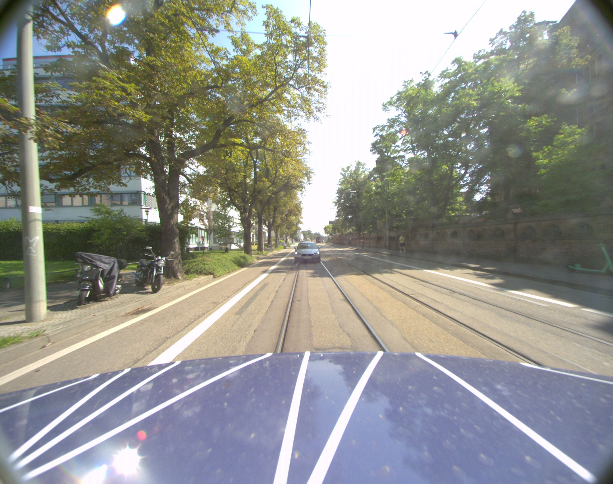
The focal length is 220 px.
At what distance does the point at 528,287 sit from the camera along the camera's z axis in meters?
7.24

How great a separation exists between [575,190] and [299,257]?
45.1ft

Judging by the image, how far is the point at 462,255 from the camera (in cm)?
1432

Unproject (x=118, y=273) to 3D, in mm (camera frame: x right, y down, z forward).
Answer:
(-5657, 866, 6448)

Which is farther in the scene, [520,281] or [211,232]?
[211,232]

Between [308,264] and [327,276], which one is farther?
[308,264]

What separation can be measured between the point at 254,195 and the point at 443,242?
15.1 meters

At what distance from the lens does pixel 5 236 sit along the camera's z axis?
16.8 meters

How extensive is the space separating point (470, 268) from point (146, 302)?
45.0 feet

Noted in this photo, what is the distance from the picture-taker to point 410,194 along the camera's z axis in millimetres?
19214

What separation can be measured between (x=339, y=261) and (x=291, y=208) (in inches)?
782

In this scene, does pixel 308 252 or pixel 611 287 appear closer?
pixel 611 287

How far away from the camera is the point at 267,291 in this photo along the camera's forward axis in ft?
23.5

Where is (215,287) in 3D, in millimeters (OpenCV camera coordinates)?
(-3600, 1670, 8401)

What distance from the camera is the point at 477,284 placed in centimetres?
763

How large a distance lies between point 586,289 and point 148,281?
1327cm

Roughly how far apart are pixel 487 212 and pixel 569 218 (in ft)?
38.2

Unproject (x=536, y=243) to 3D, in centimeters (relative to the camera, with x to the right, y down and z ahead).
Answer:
(1047, -5, 986)

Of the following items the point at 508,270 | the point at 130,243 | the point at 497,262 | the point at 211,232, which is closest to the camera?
the point at 508,270

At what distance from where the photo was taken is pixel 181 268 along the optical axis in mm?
8885

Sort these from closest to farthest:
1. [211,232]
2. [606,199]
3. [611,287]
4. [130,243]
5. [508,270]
[611,287] → [606,199] → [508,270] → [130,243] → [211,232]

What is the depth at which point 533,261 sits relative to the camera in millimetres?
9975

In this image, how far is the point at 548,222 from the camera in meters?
9.38
